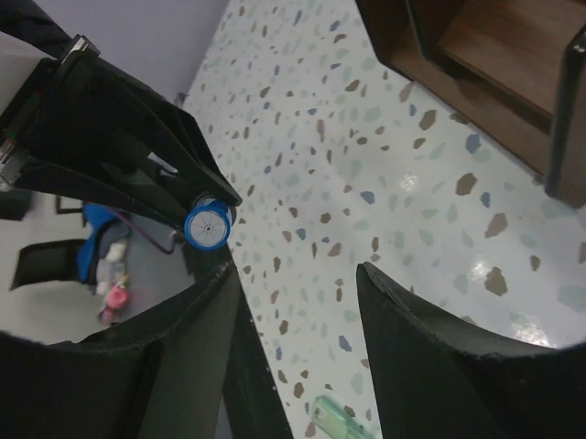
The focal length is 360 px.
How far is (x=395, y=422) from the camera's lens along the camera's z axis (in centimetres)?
9.3

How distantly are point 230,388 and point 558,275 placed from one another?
41.3cm

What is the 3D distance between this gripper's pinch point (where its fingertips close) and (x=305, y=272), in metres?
0.264

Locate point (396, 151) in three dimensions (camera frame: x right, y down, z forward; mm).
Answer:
(90, -69, 336)

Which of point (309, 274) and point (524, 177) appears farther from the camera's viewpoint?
point (309, 274)

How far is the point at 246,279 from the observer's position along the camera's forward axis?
502mm

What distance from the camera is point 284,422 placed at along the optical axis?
0.402 m

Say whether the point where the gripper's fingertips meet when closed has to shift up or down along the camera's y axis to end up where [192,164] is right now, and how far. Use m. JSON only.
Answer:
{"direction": "up", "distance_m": 0.056}

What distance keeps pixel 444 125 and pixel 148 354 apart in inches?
11.83

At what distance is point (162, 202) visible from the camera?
0.819ft

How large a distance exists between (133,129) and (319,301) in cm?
25.8

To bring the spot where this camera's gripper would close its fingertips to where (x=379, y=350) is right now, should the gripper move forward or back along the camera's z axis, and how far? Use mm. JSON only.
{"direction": "back", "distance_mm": 38}

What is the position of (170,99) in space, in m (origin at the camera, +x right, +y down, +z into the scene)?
(-0.291, -0.283, 0.805)

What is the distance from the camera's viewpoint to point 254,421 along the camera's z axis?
0.439 meters

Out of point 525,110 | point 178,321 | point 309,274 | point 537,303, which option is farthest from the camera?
point 309,274

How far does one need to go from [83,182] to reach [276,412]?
33.3 centimetres

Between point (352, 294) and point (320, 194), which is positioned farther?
point (320, 194)

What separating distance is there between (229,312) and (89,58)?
0.146 meters

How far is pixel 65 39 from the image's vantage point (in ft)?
0.723

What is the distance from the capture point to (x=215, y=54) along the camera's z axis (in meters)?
0.688

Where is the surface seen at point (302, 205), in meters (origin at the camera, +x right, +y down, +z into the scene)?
(0.003, -0.023, 0.430)

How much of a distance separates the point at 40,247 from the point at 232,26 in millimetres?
2068

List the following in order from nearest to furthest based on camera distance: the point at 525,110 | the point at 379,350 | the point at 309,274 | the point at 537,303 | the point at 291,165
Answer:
1. the point at 379,350
2. the point at 525,110
3. the point at 537,303
4. the point at 309,274
5. the point at 291,165

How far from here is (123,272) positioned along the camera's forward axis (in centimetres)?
90.2

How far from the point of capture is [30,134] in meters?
0.182

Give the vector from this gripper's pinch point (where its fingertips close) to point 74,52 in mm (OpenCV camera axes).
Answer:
(-107, -101, 21)
